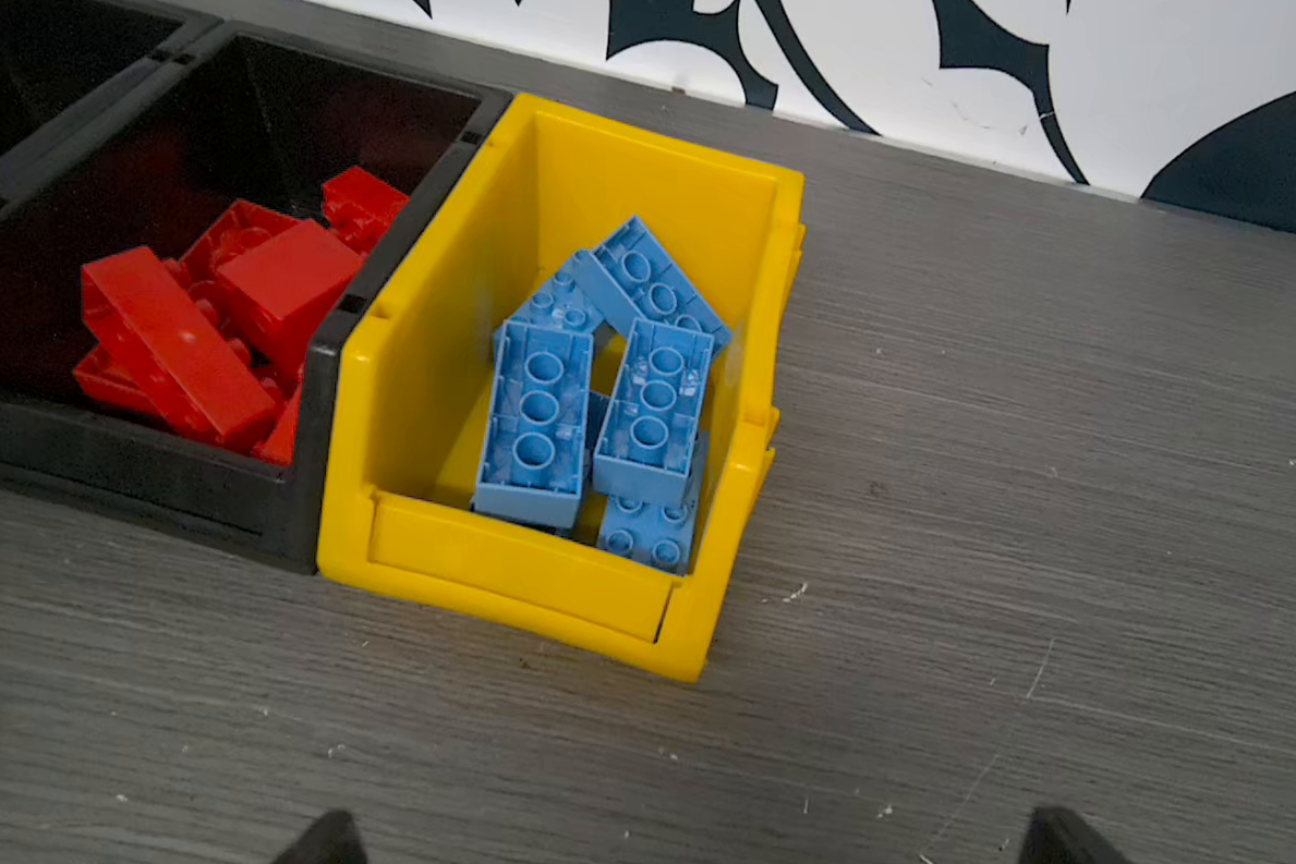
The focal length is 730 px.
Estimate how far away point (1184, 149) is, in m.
0.491
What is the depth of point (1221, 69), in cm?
45.4
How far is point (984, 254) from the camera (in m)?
0.419
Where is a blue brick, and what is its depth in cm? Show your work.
Position in the image: (627, 272)
Edges: (615, 329), (684, 272)
Size in the image = sqrt((684 - 615)**2 + (329 - 272)**2) = 89 px
True size ~ 3.9 cm
Distance = focal length * true size / size in the image = 730 * 3.9 / 89 = 32.0 cm
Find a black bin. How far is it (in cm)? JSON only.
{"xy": [256, 113], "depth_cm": 31.1}
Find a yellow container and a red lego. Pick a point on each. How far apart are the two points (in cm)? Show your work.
Yellow container: at (568, 172), depth ~ 30.0 cm
Red lego: at (147, 323), depth ~ 22.9 cm
Difference in the image plane ~ 13.5 cm
Depth difference = 30.0 - 22.9 = 7.1 cm
Total distance = sqrt(difference in the image plane**2 + depth difference**2) = sqrt(13.5**2 + 7.1**2) = 15.3 cm
